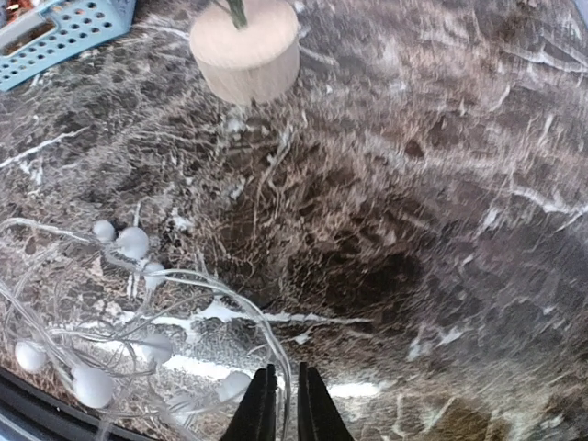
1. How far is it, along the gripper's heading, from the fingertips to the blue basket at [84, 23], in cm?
roughly 21.0 centimetres
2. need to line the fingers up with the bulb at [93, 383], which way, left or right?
left
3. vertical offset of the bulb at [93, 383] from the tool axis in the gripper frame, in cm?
11.4 centimetres down
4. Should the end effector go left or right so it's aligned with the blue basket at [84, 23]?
left
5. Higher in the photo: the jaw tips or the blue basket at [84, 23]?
the blue basket at [84, 23]
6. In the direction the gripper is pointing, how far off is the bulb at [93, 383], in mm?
roughly 58 millimetres
